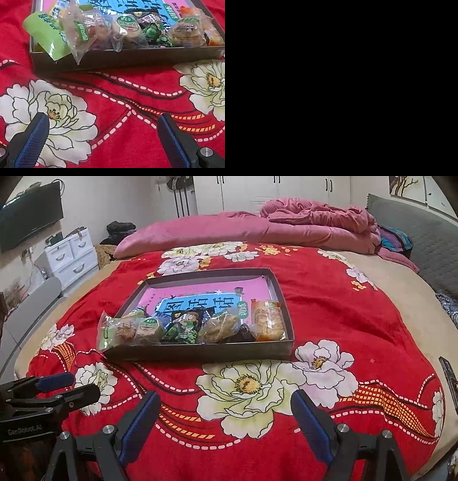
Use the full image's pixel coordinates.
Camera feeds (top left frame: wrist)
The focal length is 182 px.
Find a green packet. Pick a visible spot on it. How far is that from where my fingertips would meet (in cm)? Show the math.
Where the fingertips would meet: at (104, 115), depth ≈ 13.1 cm
Green packet: at (47, 34), depth ≈ 18.0 cm
Forward = object depth − fingertip depth = 18.0 − 13.1 = 4.9 cm
Right of the fingertips ≈ -6.0 cm
Down from the fingertips ≈ -7.0 cm
Total distance = √(forward² + right² + down²) = √(4.9² + (-6.0)² + (-7.0)²) = 10.4 cm
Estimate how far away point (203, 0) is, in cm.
36.6
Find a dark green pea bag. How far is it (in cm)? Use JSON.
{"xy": [156, 35], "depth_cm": 21.7}
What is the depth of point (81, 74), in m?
0.21
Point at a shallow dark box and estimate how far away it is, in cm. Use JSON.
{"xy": [126, 60], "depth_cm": 21.3}
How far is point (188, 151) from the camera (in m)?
0.07
